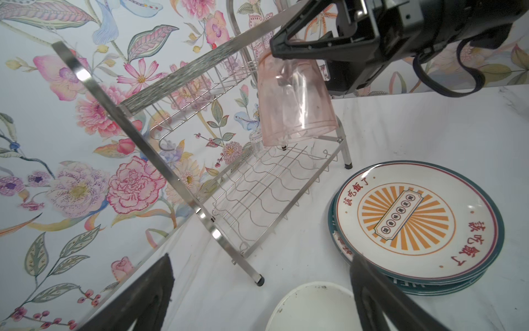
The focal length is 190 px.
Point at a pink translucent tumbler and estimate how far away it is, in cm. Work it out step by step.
Location: (294, 100)
Edges: (258, 101), (327, 91)
Apparent span = √((327 - 258)² + (101 - 91)²) = 70 px
Actual span ≈ 6.4 cm
Depth = focal length × actual span / apparent span = 190 × 6.4 / 70 = 17.4 cm
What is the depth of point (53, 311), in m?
0.440
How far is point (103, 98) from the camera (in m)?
0.213
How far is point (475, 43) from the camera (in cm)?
17.0
